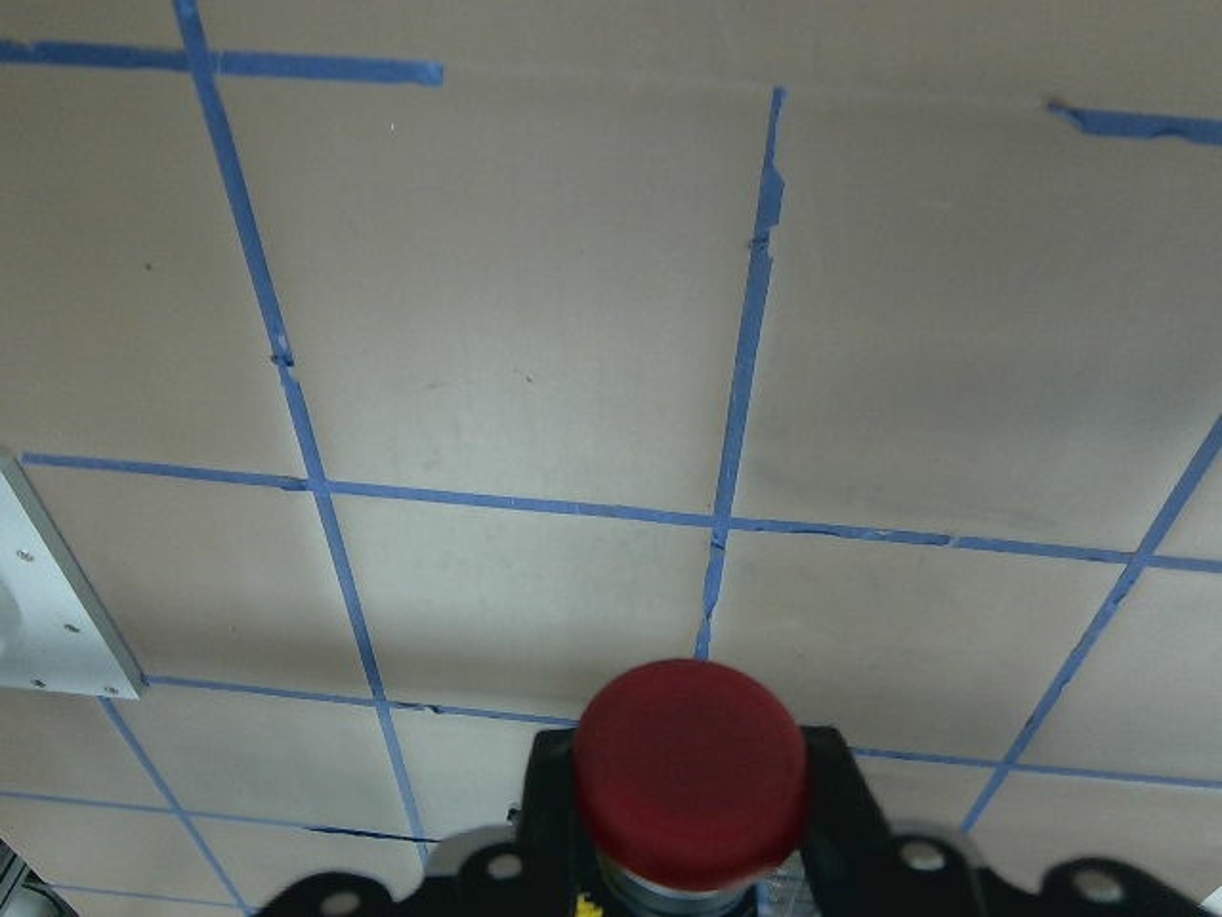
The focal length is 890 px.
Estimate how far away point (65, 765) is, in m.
0.82
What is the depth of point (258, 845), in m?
0.90
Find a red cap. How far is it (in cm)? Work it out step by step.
Position in the image: (690, 755)
Edges: (575, 774), (806, 774)
Span in the image = 806 − 575 = 231 px
Actual span ≈ 3.5 cm
Depth = focal length × actual span / span in the image = 890 × 3.5 / 231 = 13.5 cm
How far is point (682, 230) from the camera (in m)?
0.39
